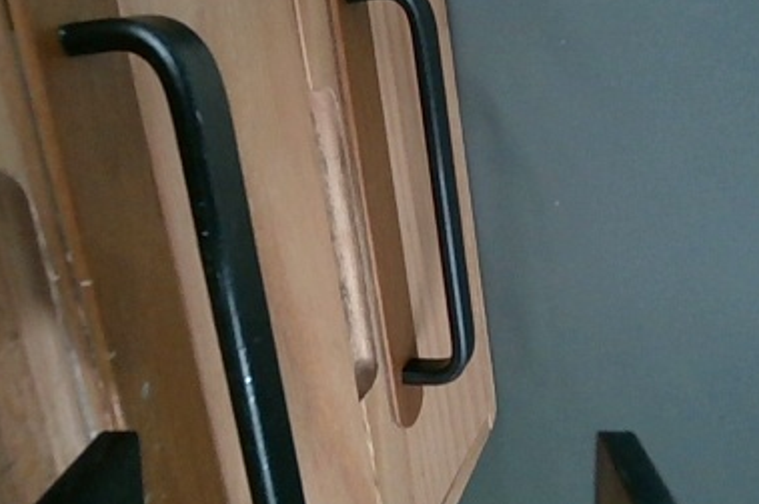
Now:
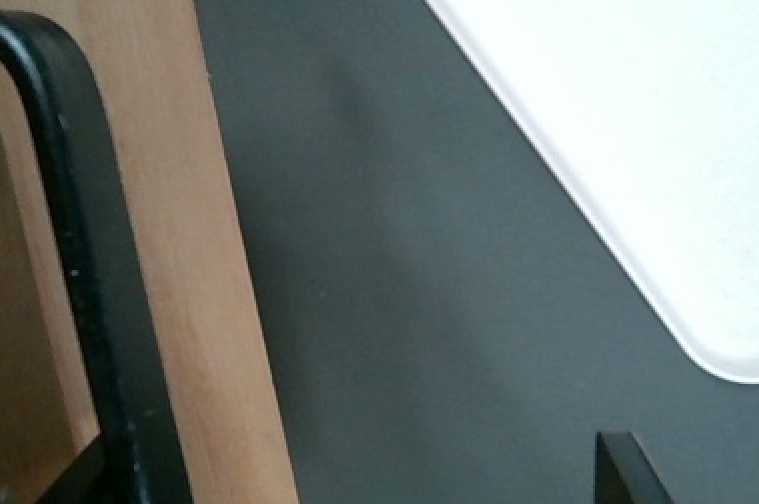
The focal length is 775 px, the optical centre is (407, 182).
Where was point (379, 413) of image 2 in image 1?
[602, 320]
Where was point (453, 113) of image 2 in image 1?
[725, 28]
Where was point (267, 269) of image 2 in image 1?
[500, 174]
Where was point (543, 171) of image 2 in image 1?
out of view
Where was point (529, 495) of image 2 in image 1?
[749, 409]
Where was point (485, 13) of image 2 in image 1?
out of view
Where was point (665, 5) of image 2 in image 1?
out of view
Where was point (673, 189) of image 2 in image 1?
out of view
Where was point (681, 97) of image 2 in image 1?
out of view
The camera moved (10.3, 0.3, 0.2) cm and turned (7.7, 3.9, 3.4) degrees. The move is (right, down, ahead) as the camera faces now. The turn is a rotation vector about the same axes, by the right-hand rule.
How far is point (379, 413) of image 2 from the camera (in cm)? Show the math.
In image 1: (602, 320)
Lens distortion: small
With the camera's turn undone = (602, 320) rotated by (-7.7, -3.9, -3.4) degrees = (563, 417)
Shift in x = 563 - 379 = 184 px
Pixels from centre = 563 - 407 = 156 px
Depth = (focal length * move right - pixels from centre * move ahead) / shift = (775 * 10.3 - 156 * 0.2) / 184 = (7982.5 - 31.2) / 184 = 7951.3 / 184 = 43.2 cm
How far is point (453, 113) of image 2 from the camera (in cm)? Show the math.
In image 1: (725, 28)
Lens distortion: small
With the camera's turn undone = (725, 28) rotated by (-7.7, -3.9, -3.4) degrees = (654, 120)
Shift in x = 654 - 453 = 201 px
Pixels from centre = 654 - 407 = 247 px
Depth = (focal length * move right - pixels from centre * move ahead) / shift = (775 * 10.3 - 247 * 0.2) / 201 = (7982.5 - 49.4) / 201 = 7933.1 / 201 = 39.5 cm
